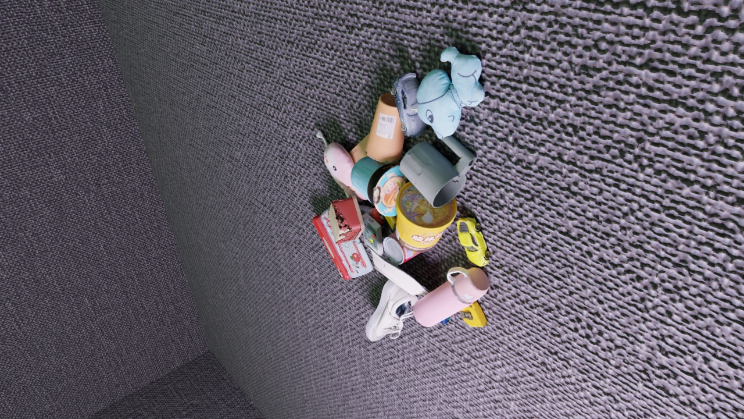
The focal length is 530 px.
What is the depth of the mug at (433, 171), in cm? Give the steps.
Edge pixels: (412, 147), (456, 195)
Physical size parallel to the image plane ≈ 12.3 cm
Size in pixels = √((456 - 412)² + (195 - 147)²) = 65 px
Depth = focal length × physical size / size in pixels = 530 × 12.3 / 65 = 100.3 cm
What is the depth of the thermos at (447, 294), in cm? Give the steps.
Edge pixels: (421, 325), (481, 268)
Physical size parallel to the image plane ≈ 17.3 cm
Size in pixels = √((481 - 421)² + (325 - 268)²) = 83 px
Depth = focal length × physical size / size in pixels = 530 × 17.3 / 83 = 110.5 cm
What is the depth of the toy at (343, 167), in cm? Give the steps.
Edge pixels: (328, 144), (362, 199)
Physical size parallel to the image plane ≈ 15.5 cm
Size in pixels = √((362 - 328)² + (199 - 144)²) = 65 px
Depth = focal length × physical size / size in pixels = 530 × 15.5 / 65 = 126.4 cm
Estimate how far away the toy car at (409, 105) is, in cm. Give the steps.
Edge pixels: (404, 74), (414, 137)
Physical size parallel to the image plane ≈ 11.9 cm
Size in pixels = √((414 - 404)² + (137 - 74)²) = 64 px
Depth = focal length × physical size / size in pixels = 530 × 11.9 / 64 = 98.5 cm
